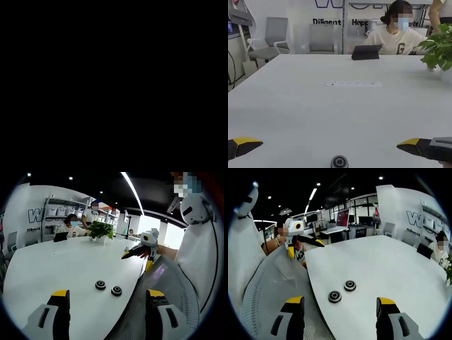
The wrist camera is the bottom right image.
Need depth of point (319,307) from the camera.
~198 millimeters
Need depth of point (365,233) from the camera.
~2231 millimeters
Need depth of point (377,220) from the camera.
~1988 millimeters
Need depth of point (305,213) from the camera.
~4079 millimeters
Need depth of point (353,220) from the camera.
~2642 millimeters
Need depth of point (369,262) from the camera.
~397 millimeters
